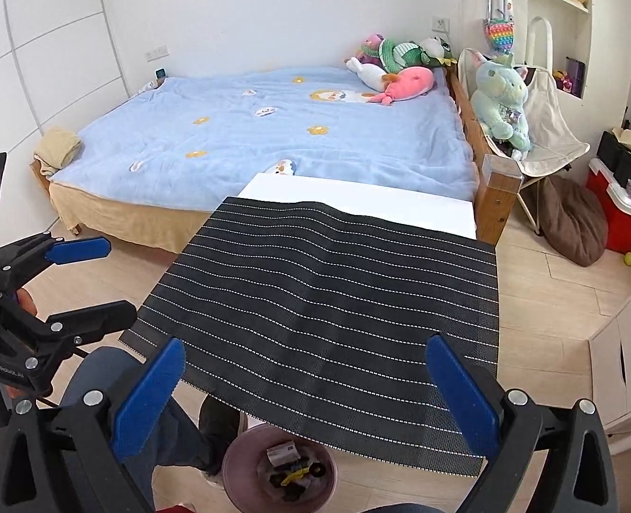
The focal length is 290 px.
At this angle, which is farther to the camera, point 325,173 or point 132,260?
point 132,260

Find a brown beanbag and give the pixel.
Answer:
(572, 223)

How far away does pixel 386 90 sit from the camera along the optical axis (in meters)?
0.985

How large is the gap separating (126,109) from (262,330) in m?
1.701

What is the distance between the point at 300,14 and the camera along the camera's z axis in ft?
3.798

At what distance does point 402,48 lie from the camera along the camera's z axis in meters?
1.031

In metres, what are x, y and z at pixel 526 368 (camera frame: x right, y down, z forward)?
(0.641, 0.335, 0.660)

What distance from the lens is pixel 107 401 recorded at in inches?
2.34

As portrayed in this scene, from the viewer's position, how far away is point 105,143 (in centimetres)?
103.9

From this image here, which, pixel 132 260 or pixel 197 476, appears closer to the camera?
pixel 197 476

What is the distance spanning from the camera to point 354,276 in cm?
34.4

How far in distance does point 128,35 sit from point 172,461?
2.573 meters

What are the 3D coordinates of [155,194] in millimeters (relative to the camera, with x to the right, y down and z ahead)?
(-451, -178, 722)

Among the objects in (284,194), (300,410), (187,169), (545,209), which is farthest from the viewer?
(545,209)

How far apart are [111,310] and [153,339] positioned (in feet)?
0.679

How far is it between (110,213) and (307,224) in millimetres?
891

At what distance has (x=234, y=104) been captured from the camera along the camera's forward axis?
3.674 ft

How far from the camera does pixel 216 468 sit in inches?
19.16
